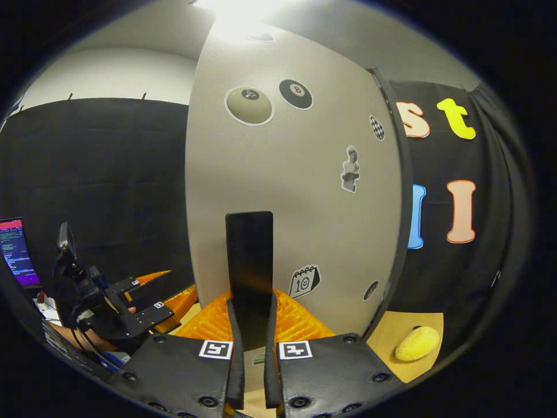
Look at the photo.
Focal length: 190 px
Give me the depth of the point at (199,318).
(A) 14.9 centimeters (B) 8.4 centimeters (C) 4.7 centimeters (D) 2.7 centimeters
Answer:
B
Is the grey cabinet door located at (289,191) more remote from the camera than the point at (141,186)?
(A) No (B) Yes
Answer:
A
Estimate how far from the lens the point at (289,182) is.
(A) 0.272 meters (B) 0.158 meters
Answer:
B
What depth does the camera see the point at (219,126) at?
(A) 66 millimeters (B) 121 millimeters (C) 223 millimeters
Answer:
B
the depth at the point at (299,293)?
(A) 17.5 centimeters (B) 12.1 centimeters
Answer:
A
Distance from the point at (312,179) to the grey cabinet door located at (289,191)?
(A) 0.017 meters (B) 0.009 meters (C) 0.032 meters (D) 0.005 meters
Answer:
C
